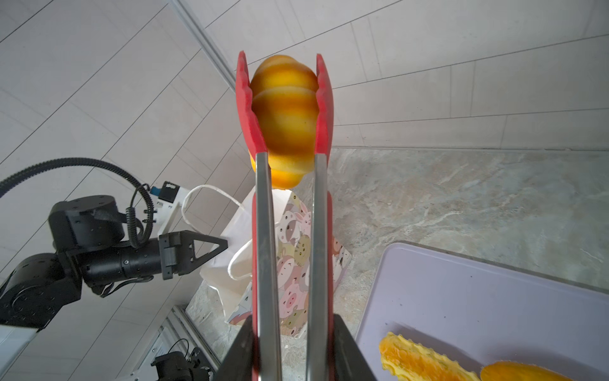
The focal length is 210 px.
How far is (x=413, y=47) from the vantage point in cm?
42.7

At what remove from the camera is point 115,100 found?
1.889 ft

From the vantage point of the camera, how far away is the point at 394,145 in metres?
0.65

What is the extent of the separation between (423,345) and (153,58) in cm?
92.2

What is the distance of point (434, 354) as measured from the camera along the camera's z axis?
0.34 meters

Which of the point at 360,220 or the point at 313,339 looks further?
the point at 360,220

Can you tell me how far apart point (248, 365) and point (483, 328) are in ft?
1.49

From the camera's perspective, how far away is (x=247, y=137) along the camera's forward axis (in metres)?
0.11

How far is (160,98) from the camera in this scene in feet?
2.11

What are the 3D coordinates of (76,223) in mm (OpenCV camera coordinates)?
(-287, 21, 283)

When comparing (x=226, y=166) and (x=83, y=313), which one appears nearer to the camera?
(x=83, y=313)

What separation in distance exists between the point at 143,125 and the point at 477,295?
88.5cm

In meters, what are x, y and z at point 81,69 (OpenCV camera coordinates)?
(-0.519, -0.317, 0.525)

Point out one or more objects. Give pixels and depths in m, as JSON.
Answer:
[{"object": "ridged golden bread", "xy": [284, 109], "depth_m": 0.120}, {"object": "lilac tray", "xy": [461, 297], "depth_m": 0.382}]

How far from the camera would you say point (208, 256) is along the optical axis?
1.282 ft

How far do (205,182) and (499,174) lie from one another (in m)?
0.83

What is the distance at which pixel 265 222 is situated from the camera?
0.281 ft

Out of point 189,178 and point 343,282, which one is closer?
point 343,282
